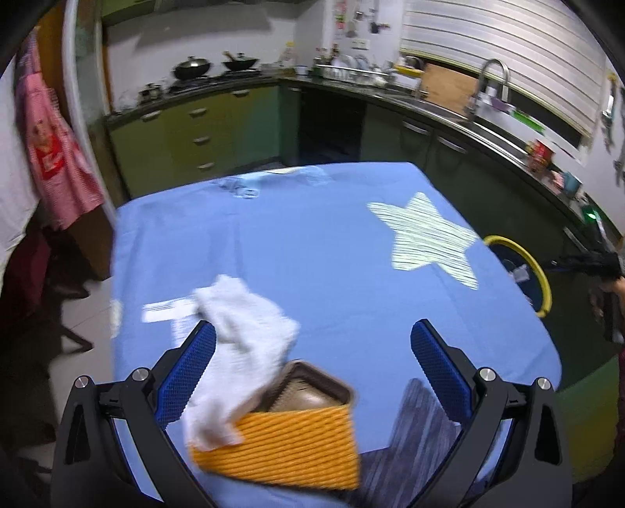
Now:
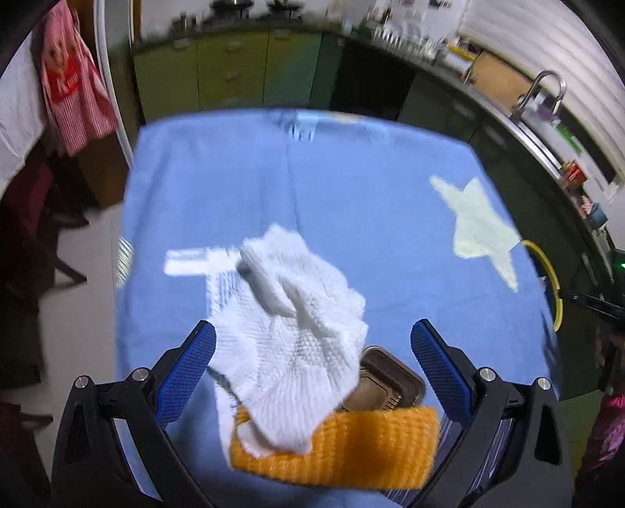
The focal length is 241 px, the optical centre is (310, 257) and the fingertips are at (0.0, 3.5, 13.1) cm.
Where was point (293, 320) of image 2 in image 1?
[231, 345]
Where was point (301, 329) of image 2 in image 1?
[236, 351]
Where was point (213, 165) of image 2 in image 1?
[175, 232]
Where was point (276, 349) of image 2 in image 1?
[220, 369]
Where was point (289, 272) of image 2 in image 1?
[227, 308]
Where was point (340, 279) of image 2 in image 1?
[274, 310]
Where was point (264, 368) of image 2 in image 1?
[212, 384]
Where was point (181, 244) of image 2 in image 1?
[154, 299]
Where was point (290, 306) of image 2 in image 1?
[228, 334]
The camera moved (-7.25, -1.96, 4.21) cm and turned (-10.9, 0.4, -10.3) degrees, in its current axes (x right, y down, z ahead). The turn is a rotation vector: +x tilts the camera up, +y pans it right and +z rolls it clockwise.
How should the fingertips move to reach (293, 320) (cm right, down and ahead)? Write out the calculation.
In image 1: (231, 345)
Lens distortion: too large to triangulate
Depth by eye: about 18.2 cm
Right of the camera = (x - centre x) * depth / focal length = (293 - 310) * 18.2 / 241 = -1.3 cm
Down from the camera = (y - centre y) * depth / focal length = (320 - 257) * 18.2 / 241 = 4.8 cm
From the fingertips = (right, down, depth) - fingertips = (-1.3, 4.8, 18.2) - (0.0, 3.5, 13.1) = (-1.3, 1.3, 5.1) cm
Is that point where the fingertips would close? no
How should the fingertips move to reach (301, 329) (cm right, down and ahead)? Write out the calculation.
In image 1: (236, 351)
Lens distortion: too large to triangulate
Depth by eye: about 17.5 cm
Right of the camera = (x - centre x) * depth / focal length = (301 - 310) * 17.5 / 241 = -0.7 cm
Down from the camera = (y - centre y) * depth / focal length = (329 - 257) * 17.5 / 241 = 5.2 cm
From the fingertips = (right, down, depth) - fingertips = (-0.7, 5.2, 17.5) - (0.0, 3.5, 13.1) = (-0.7, 1.7, 4.4) cm
Is that point where the fingertips would close? no
